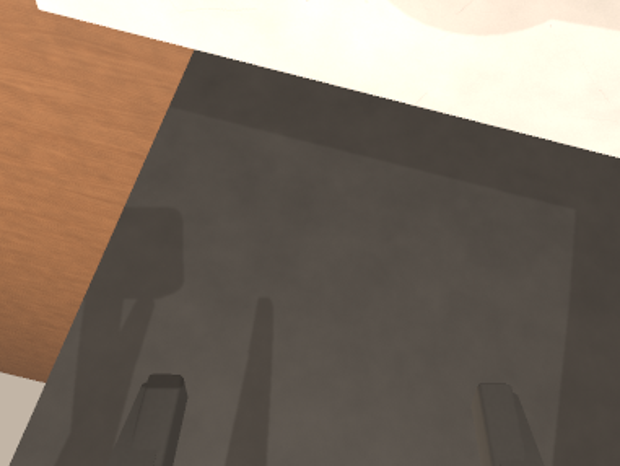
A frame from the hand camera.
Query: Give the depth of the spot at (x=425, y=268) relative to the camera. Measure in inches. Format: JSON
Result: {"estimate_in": 24.4}
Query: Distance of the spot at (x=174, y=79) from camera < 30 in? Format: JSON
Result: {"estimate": false}
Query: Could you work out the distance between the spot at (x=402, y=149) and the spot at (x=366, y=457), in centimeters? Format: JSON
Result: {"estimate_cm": 32.4}
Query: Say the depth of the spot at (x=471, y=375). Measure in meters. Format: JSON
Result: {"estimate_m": 0.572}
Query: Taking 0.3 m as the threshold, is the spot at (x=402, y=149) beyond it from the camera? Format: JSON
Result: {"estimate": true}
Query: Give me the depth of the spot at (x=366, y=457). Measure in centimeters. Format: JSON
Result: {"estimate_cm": 52.8}
